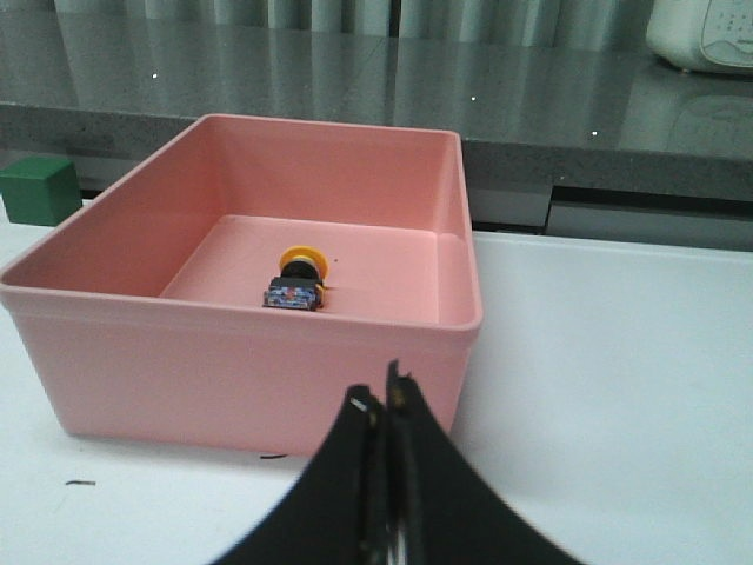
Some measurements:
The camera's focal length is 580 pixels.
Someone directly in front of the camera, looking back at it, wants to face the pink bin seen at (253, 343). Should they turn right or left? right
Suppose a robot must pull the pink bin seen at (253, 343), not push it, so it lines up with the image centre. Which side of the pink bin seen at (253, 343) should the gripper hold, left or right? right
